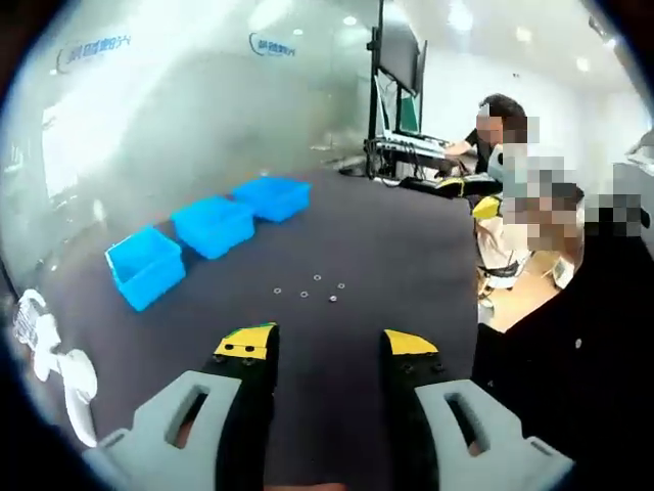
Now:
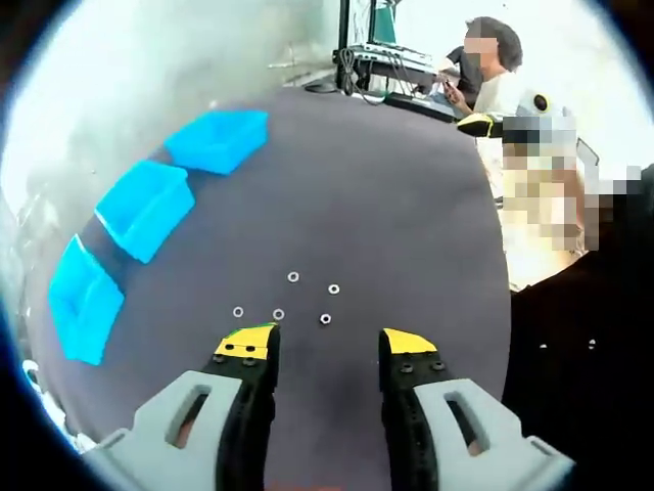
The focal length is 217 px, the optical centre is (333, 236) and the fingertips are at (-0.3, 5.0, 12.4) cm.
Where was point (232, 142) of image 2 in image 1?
[287, 200]
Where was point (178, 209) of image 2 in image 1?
[241, 233]
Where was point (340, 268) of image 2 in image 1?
[348, 287]
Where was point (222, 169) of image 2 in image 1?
[275, 217]
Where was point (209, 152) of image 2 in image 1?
[270, 204]
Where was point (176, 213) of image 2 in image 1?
[239, 235]
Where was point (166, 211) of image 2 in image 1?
[232, 231]
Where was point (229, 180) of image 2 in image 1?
[280, 226]
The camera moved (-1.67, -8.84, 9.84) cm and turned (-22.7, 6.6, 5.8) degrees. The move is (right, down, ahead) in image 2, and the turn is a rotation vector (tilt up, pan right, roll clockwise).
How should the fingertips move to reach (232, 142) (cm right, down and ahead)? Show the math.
Match in image 1: (287, 200)
Lens distortion: too large to triangulate
Estimated depth ≈ 26.1 cm
Right of the camera ≈ -14.2 cm
Down from the camera ≈ -13.1 cm
From the fingertips = (right, down, depth) − fingertips = (-14.2, -13.1, 26.1) − (-0.3, 5.0, 12.4) = (-13.9, -18.1, 13.7) cm
Between the fingers? no
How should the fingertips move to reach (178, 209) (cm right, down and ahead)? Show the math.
Match in image 1: (241, 233)
Lens distortion: too large to triangulate
Estimated depth ≈ 21.8 cm
Right of the camera ≈ -19.3 cm
Down from the camera ≈ -3.3 cm
From the fingertips = (right, down, depth) − fingertips = (-19.3, -3.3, 21.8) − (-0.3, 5.0, 12.4) = (-19.0, -8.3, 9.4) cm
Between the fingers? no
